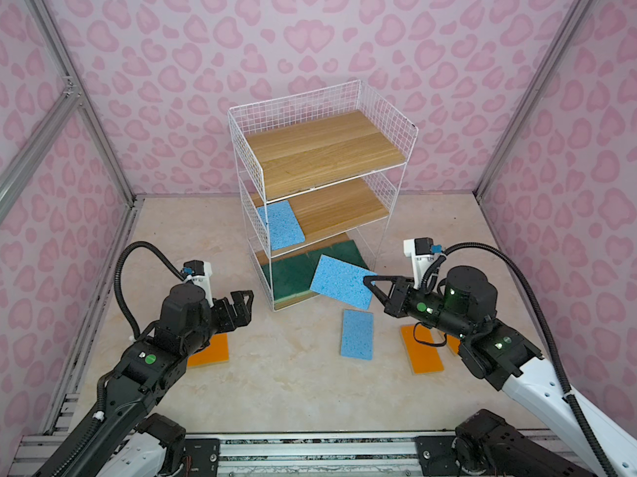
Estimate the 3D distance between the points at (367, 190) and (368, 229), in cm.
27.2
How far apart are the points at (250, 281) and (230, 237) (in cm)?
17.2
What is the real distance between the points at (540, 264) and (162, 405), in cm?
103.2
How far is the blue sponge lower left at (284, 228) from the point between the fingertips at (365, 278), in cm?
20.4
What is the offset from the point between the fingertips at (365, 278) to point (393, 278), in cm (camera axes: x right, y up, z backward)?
3.9, 0.8, 5.2
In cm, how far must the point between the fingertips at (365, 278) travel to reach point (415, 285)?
10.9
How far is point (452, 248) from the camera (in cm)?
64.9
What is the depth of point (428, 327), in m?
0.636
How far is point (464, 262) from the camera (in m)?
1.060
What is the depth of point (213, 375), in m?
0.862
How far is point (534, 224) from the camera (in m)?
1.024
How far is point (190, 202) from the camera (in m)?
1.227
